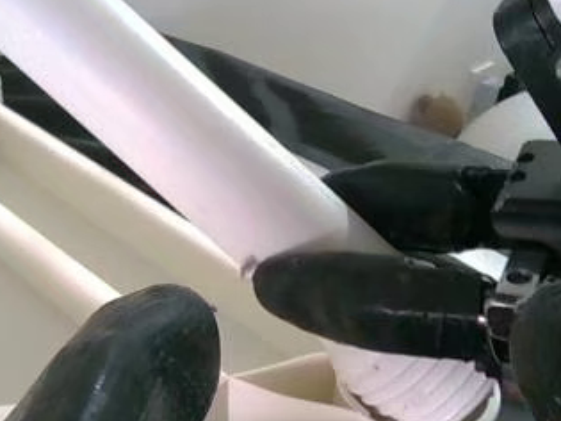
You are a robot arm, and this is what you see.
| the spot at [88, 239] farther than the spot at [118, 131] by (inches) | 4.0 |
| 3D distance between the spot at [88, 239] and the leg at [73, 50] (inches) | 4.8 |
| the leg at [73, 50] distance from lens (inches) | 8.3 |
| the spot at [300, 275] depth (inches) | 7.9 |
